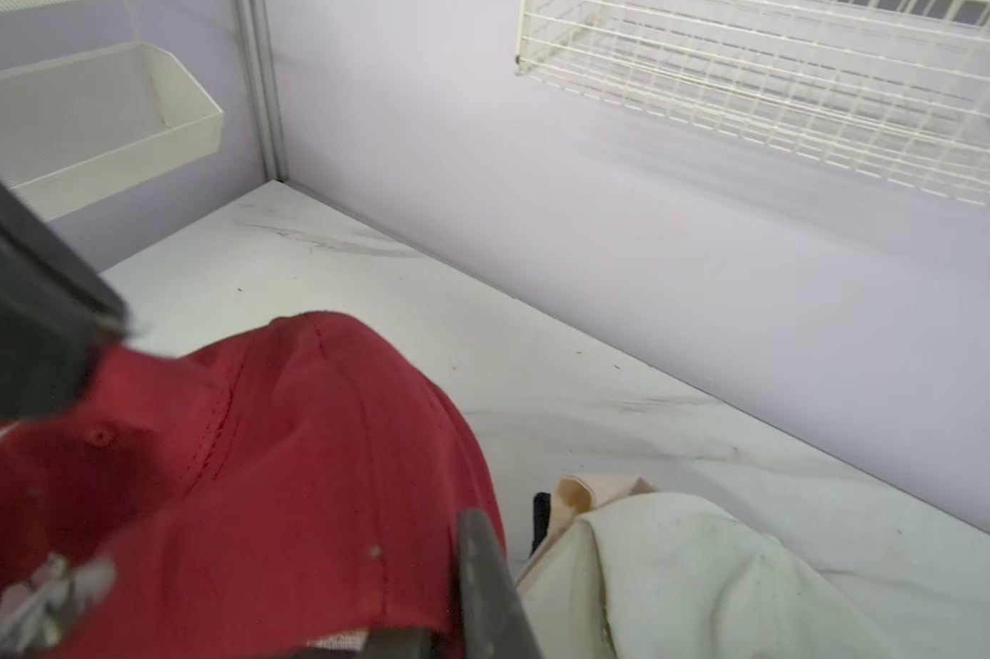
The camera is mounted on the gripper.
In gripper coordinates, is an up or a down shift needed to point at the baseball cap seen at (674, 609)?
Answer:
down
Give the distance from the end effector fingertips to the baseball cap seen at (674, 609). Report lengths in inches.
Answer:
12 inches
